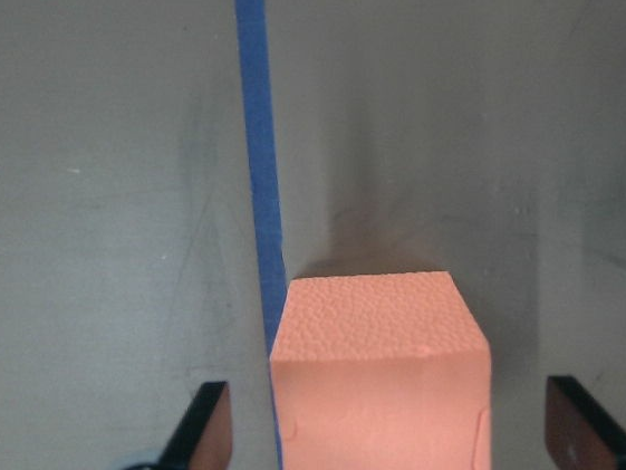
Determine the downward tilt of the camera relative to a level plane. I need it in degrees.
73°

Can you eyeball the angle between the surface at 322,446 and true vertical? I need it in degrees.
86°

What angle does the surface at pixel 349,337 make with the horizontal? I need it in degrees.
87°

